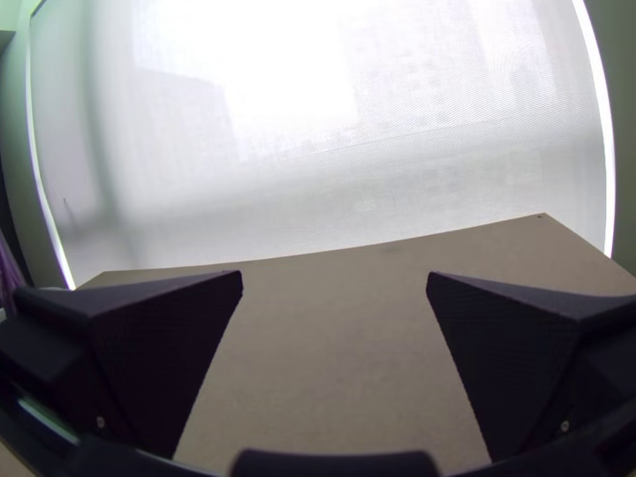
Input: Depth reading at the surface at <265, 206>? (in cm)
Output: 68.3 centimetres
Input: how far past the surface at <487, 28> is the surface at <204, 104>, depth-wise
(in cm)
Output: 18.2 centimetres
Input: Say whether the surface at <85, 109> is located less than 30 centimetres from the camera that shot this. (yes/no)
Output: No
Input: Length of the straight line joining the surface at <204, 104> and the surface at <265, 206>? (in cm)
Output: 28.3 centimetres
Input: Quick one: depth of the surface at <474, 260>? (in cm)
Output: 40.2 centimetres
